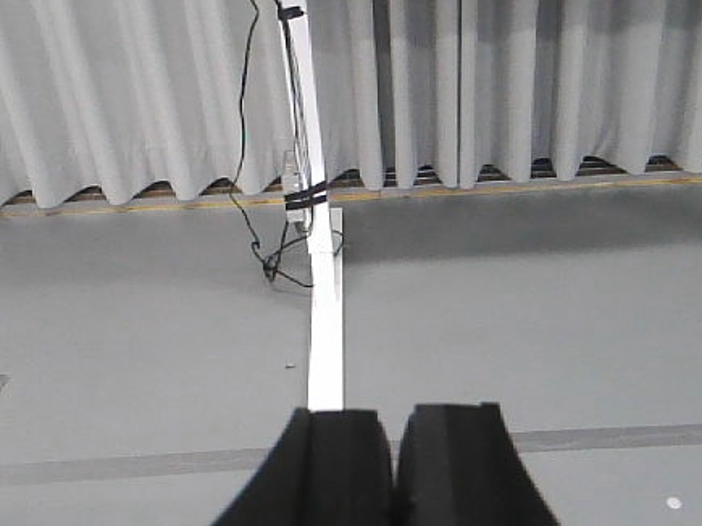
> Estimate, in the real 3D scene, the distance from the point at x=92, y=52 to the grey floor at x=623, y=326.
1.25 metres
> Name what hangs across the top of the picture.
A pale grey curtain
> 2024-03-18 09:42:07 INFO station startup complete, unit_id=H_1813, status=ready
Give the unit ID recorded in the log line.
H_1813
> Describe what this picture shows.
Two dark gripper fingers point toward a grey floor where a white post with black cables stands in front of a pale grey curtain.
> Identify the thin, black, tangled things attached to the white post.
Cables
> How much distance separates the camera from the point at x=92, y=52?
1.76 metres
